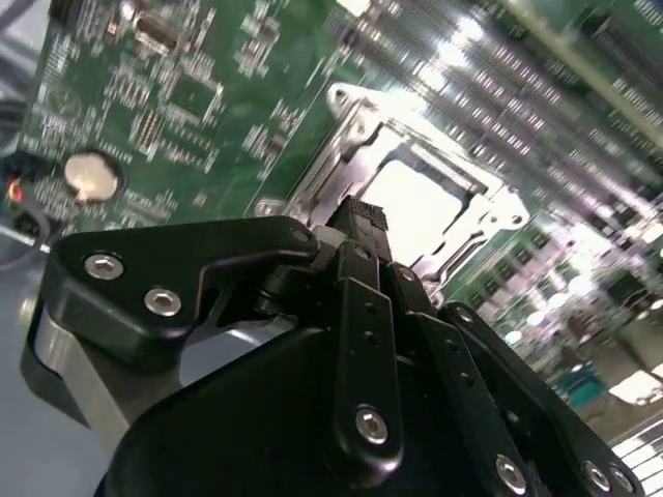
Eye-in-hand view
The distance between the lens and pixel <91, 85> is 15 cm.
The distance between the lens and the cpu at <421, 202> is 17 cm.
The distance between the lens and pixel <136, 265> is 8 cm.
